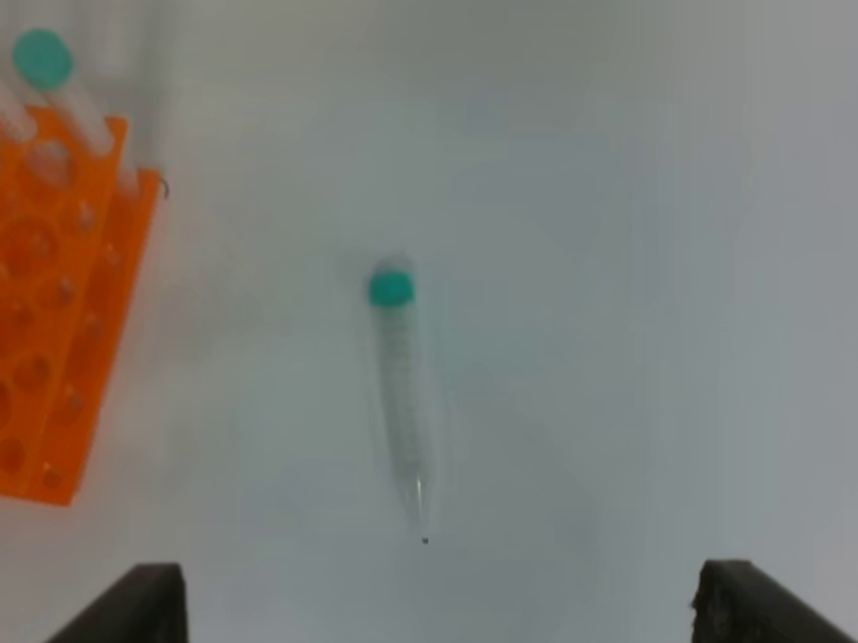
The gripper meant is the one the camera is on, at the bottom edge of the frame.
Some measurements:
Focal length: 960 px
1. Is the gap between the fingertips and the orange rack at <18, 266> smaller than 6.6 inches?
No
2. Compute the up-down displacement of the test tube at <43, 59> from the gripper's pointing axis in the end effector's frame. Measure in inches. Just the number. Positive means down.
-1.9
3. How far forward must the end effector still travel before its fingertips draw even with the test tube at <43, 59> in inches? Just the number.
11.8
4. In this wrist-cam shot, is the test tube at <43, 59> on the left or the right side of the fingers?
left
